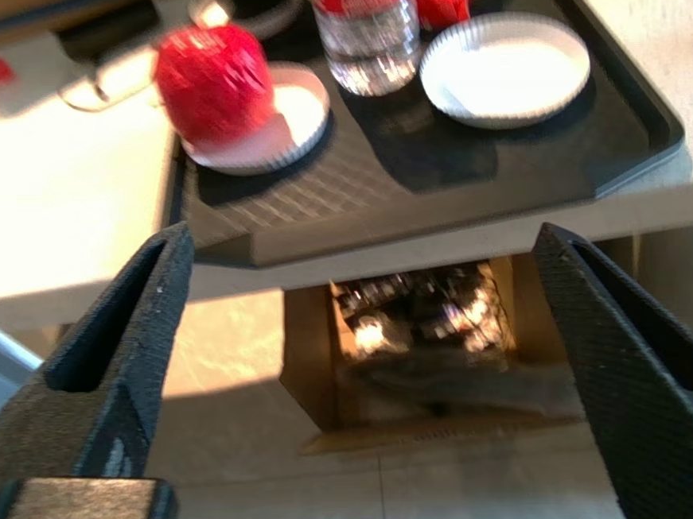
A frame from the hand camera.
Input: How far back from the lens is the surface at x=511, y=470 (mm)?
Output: 1012mm
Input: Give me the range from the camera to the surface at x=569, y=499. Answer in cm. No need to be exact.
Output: 97cm
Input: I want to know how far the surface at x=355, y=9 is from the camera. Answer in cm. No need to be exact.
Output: 36cm
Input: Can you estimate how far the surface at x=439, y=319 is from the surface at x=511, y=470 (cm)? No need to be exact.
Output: 36cm
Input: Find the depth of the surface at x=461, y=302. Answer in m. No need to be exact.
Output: 1.24m
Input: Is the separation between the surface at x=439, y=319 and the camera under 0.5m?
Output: no
